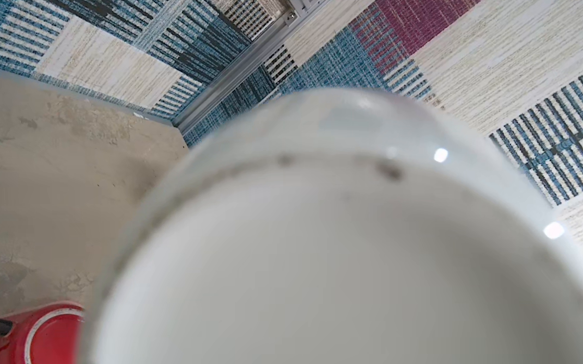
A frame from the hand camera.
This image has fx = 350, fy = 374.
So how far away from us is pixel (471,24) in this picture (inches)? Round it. 27 inches
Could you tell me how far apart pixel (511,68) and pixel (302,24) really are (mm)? 415 millimetres
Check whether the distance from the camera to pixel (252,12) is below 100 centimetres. yes
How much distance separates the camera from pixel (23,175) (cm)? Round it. 42 centimetres
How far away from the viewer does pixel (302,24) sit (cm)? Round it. 80 centimetres
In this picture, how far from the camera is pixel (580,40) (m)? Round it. 0.62 metres
